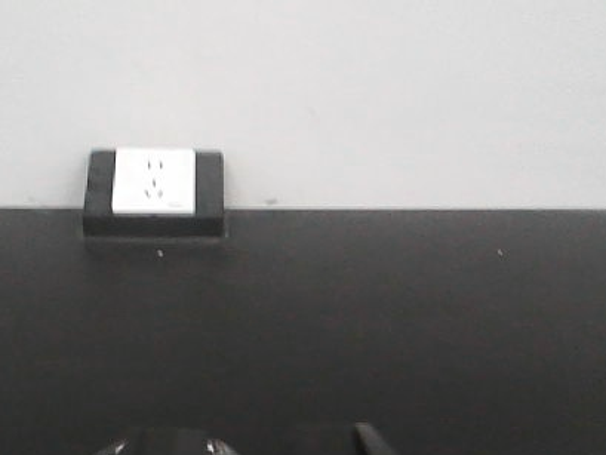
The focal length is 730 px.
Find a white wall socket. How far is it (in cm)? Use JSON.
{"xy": [154, 178], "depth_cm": 78.0}
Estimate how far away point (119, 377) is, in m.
0.530
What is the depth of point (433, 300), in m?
0.648
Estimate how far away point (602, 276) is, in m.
0.697
